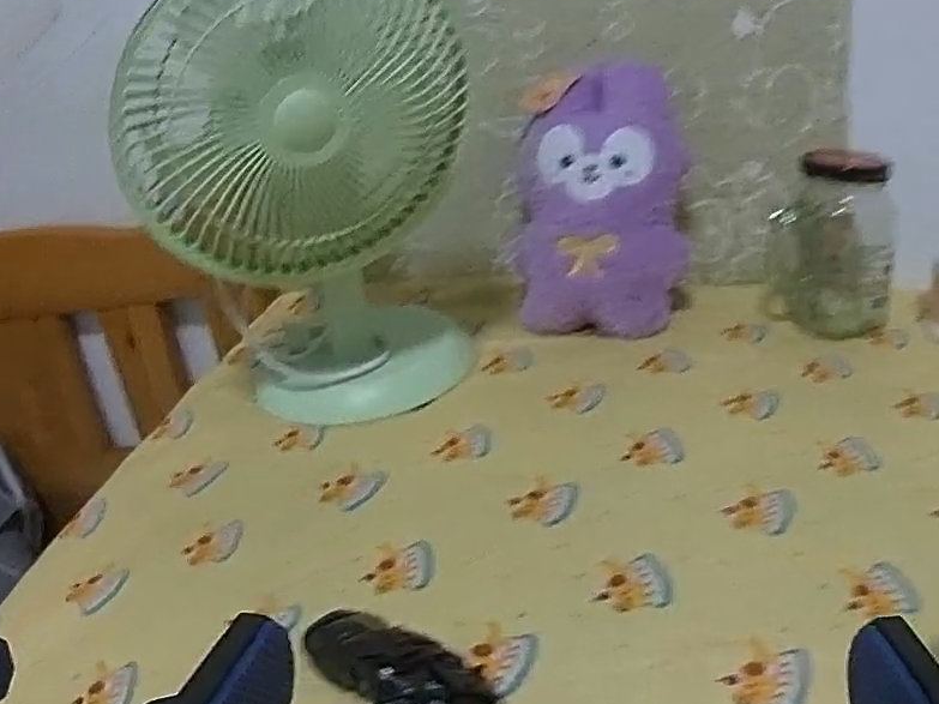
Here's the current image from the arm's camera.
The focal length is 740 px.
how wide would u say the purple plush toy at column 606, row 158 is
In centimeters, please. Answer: 11.9
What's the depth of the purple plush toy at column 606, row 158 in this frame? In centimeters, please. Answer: 54.1
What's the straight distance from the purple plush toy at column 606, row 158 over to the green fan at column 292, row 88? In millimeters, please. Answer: 267
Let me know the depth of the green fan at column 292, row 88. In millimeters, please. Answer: 339
